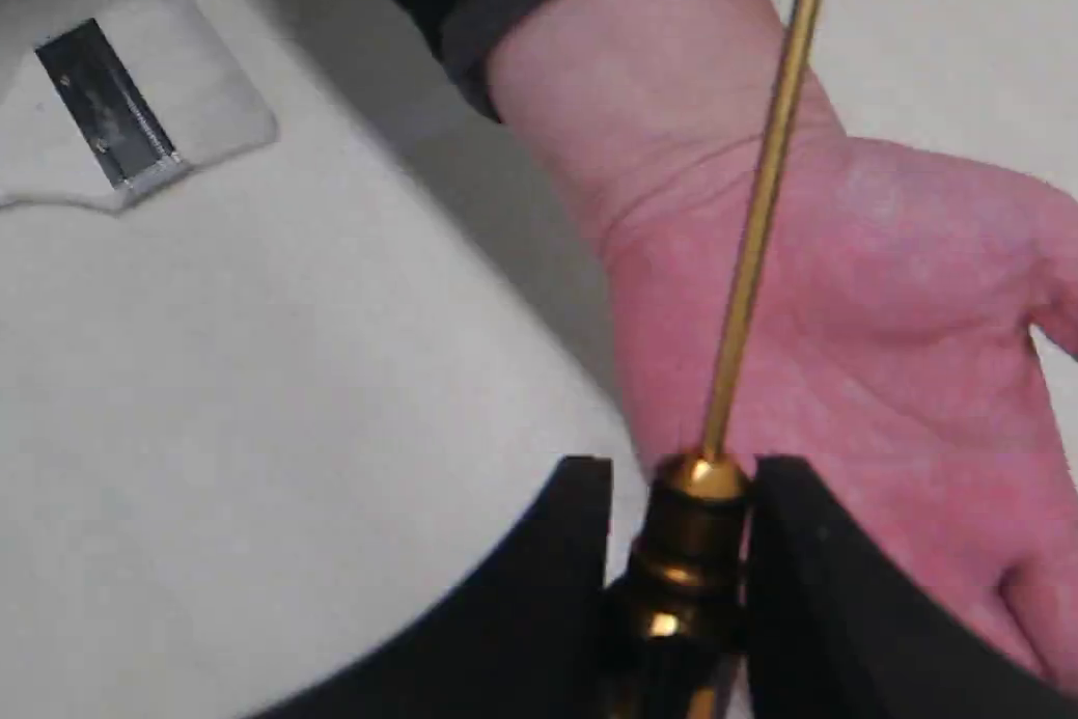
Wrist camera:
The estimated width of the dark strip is 28 mm.
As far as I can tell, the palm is 173 mm from the camera.
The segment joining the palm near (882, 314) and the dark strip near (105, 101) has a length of 360 mm.
